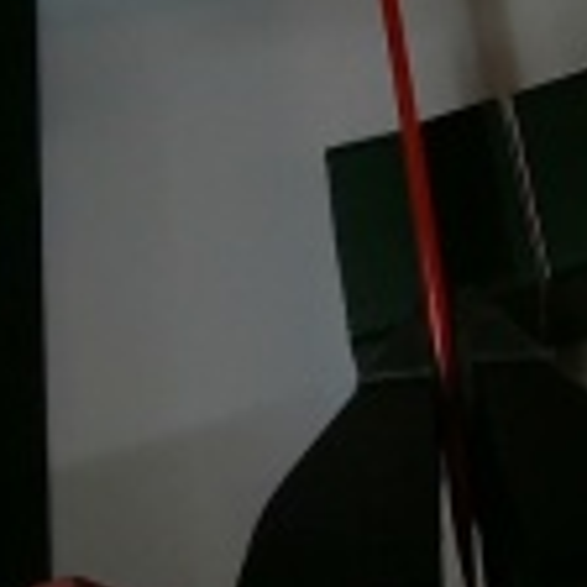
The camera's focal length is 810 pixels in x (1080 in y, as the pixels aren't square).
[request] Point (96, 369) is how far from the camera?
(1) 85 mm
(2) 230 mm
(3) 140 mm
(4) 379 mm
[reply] 2
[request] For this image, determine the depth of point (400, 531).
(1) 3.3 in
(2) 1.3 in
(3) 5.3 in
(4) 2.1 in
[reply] 1
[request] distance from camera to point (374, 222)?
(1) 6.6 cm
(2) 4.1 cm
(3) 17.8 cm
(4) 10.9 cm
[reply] 3
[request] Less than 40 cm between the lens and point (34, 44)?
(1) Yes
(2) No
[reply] 1
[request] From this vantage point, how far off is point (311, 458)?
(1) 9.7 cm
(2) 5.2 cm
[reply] 1
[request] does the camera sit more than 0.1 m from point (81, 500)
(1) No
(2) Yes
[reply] 2
